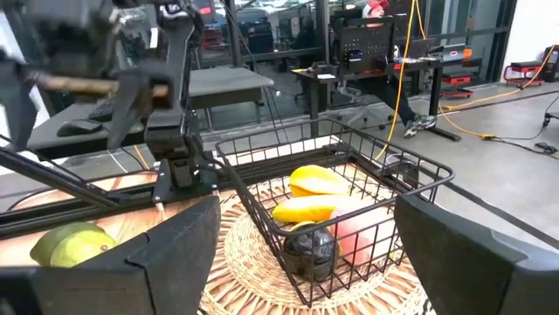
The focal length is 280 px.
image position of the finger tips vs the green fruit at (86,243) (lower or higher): higher
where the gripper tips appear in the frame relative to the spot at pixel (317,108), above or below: below
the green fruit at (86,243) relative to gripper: 0.258 m left / 0.167 m down / 0.192 m forward
